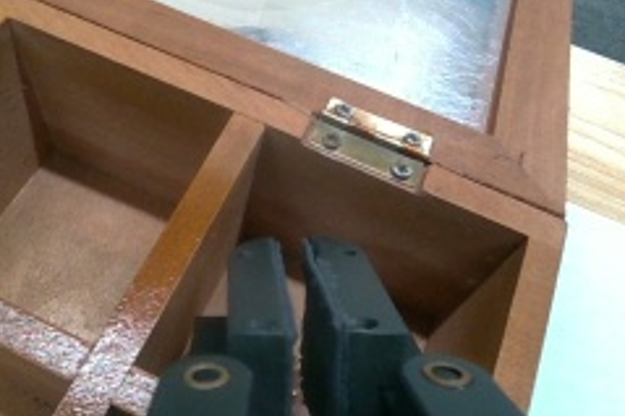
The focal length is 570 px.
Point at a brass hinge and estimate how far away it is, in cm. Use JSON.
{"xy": [354, 134], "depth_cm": 12.0}
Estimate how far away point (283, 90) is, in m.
0.124
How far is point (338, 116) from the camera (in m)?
0.121
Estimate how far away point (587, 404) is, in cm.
15.0
